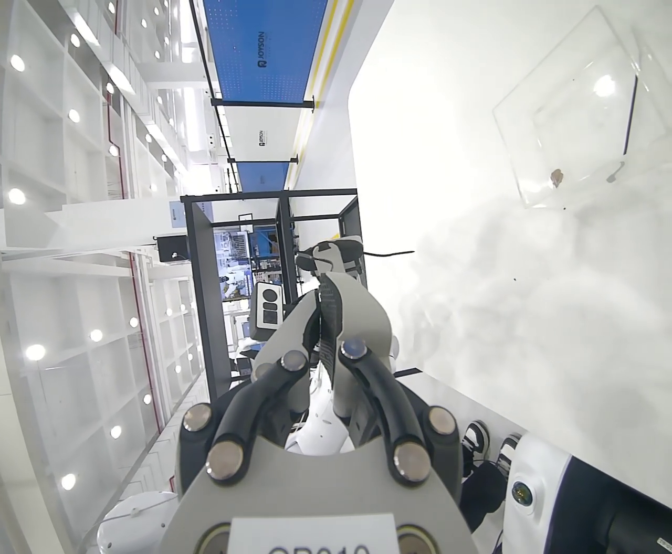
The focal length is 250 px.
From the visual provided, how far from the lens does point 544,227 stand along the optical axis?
214mm

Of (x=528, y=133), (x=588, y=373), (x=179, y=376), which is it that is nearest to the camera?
(x=588, y=373)

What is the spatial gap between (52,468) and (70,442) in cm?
30.9

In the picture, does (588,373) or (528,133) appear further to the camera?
(528,133)

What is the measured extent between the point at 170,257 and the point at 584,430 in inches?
82.21

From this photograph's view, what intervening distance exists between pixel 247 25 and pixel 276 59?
0.374 meters

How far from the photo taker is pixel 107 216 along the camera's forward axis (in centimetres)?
220.8

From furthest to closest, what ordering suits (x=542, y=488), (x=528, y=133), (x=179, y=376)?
(x=179, y=376) → (x=542, y=488) → (x=528, y=133)

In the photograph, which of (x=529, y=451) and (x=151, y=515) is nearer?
(x=151, y=515)

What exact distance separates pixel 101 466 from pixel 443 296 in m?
4.248

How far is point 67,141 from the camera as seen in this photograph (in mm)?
2646

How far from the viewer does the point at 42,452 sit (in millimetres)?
2095

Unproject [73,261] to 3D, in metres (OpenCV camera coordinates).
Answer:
(-2.729, -0.243, 2.711)

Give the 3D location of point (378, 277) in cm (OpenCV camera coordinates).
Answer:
(12.1, -0.6, 55.2)

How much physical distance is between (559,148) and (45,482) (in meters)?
3.767

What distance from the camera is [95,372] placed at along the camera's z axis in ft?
9.760

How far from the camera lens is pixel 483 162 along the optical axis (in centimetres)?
26.6

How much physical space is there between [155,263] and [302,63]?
3.692 m

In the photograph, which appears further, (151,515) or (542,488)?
(542,488)

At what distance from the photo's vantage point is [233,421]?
0.066 m

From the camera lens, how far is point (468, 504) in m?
0.651

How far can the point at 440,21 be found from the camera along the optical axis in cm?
28.8

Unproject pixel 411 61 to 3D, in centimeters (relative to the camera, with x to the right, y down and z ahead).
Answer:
(13.8, -33.9, 35.7)
